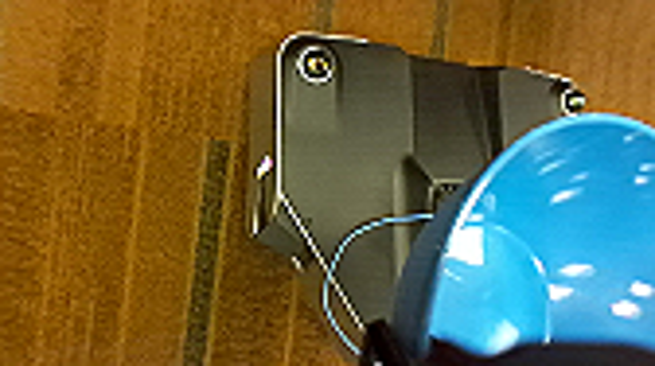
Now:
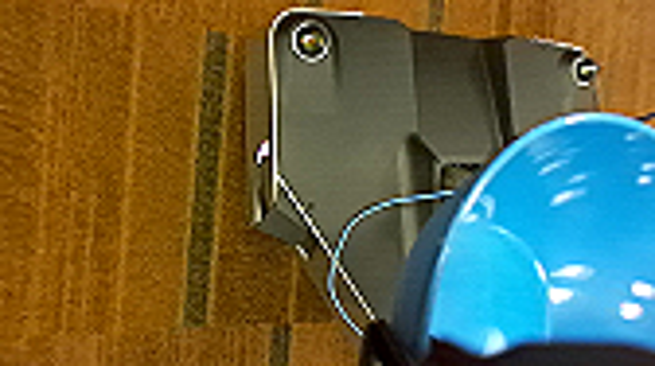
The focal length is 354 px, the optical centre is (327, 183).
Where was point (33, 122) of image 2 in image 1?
[37, 235]
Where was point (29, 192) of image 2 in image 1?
[30, 303]
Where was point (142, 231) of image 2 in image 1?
[139, 335]
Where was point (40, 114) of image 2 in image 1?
[45, 228]
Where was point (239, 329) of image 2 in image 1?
out of view
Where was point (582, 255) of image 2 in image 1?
moved
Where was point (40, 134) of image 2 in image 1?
[44, 246]
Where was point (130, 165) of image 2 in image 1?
[130, 272]
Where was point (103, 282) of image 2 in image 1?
out of view
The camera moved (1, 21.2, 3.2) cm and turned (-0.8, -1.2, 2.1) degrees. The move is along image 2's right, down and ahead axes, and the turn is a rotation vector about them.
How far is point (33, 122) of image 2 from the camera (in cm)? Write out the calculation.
Same point in image 1: (37, 235)
Lens distortion: small
Without the rotation = (37, 235) rotated by (0.8, 1.2, -2.1) degrees = (52, 239)
Disparity in y = 239 - 122 = 117 px
Pixels from centre = 239 - 183 = 56 px
Depth = (focal length * move down - pixels from centre * move ahead) / disparity = (354 * 21.2 - 56 * 3.2) / 117 = (7504.8 - 179.2) / 117 = 7325.6 / 117 = 62.6 cm
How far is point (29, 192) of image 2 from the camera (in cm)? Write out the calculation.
Same point in image 1: (30, 303)
Lens distortion: small
Without the rotation = (30, 303) rotated by (0.8, 1.2, -2.1) degrees = (48, 306)
Disparity in y = 306 - 192 = 114 px
Pixels from centre = 306 - 183 = 123 px
Depth = (focal length * move down - pixels from centre * move ahead) / disparity = (354 * 21.2 - 123 * 3.2) / 114 = (7504.8 - 393.6) / 114 = 7111.2 / 114 = 62.4 cm
